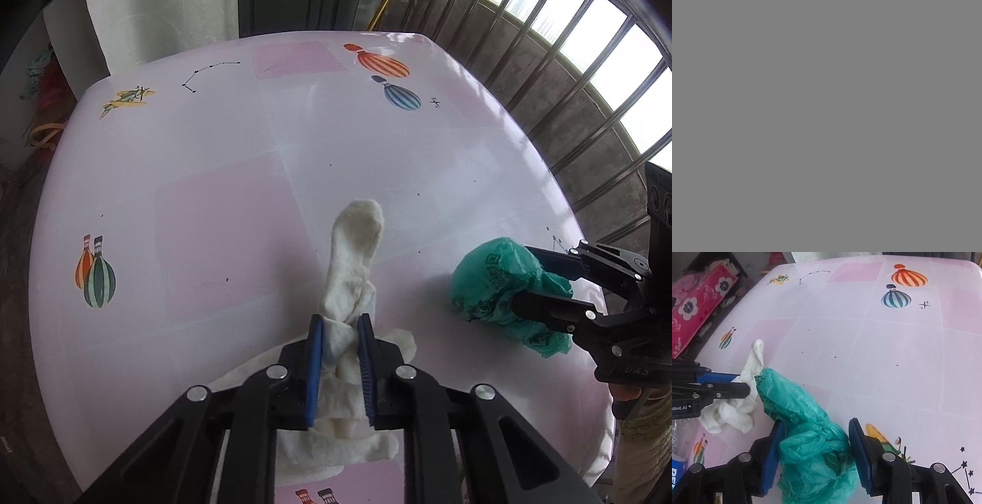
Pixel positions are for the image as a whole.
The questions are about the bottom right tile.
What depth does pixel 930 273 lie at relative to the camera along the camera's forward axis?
8.09 inches

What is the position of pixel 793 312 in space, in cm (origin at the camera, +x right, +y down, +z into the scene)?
(-4.7, -9.4, 23.5)

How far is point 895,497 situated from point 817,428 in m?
0.06

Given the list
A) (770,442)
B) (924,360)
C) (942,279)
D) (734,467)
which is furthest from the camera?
(942,279)

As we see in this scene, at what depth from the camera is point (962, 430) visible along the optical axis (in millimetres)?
95

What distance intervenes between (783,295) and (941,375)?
0.28 metres

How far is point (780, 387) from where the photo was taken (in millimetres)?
111

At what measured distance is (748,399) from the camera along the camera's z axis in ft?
0.56

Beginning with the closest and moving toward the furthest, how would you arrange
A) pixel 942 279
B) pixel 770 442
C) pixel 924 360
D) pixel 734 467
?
pixel 734 467
pixel 770 442
pixel 924 360
pixel 942 279

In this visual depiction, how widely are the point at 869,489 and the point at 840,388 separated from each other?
0.307 feet

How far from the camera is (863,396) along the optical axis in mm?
136

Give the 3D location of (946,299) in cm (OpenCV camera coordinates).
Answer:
(15.4, -10.1, 16.7)

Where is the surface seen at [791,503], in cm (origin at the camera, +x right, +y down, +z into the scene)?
(-2.2, 8.1, 8.9)

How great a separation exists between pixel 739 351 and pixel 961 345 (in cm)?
27.7

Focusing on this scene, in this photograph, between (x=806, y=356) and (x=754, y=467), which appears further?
(x=806, y=356)

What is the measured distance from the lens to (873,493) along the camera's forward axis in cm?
6.0

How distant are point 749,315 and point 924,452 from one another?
0.32 metres

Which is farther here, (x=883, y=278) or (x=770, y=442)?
(x=883, y=278)

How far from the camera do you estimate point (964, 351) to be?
0.412ft

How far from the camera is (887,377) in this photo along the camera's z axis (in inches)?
5.47

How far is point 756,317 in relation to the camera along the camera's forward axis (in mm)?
270

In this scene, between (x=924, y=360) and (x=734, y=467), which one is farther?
(x=924, y=360)

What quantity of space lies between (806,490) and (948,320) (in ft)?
0.67
